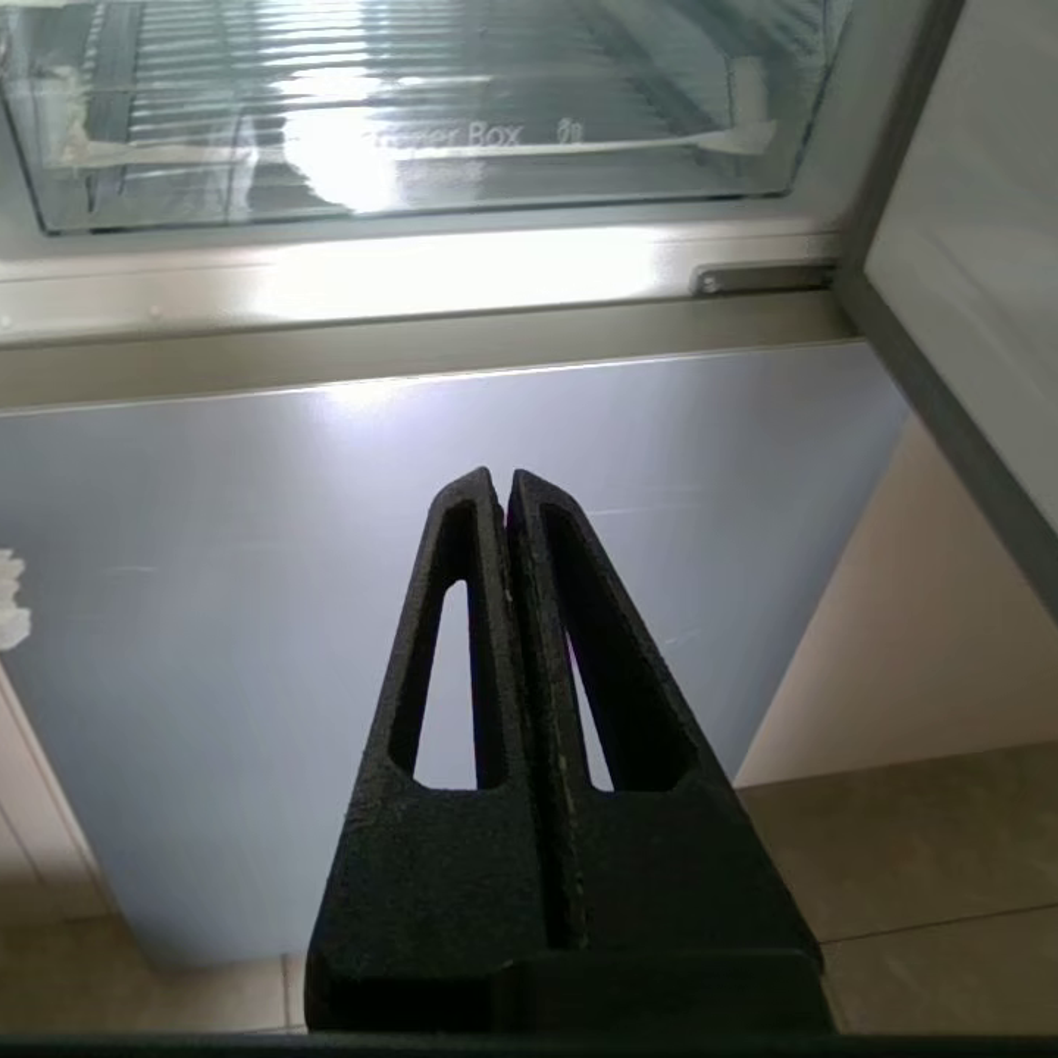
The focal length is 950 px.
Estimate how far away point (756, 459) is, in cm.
62.5
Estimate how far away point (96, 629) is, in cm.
63.5
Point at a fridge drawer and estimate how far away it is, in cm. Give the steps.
Pixel: (390, 134)
Edge pixels: (9, 117), (813, 117)
Apparent span = 813 - 9 = 804 px
Actual span: about 44.1 cm
Depth = focal length * actual span / apparent span = 950 * 44.1 / 804 = 52.1 cm
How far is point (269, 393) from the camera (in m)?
0.527
